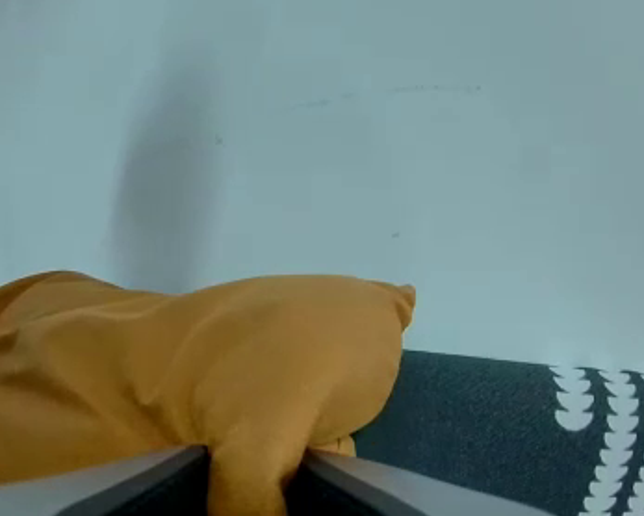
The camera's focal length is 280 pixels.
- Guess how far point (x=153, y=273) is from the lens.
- 0.432 m
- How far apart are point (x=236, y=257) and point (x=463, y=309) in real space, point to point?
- 0.290 m
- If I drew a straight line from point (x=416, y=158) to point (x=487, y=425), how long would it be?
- 0.283 m
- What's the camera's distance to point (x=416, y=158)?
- 0.314 m
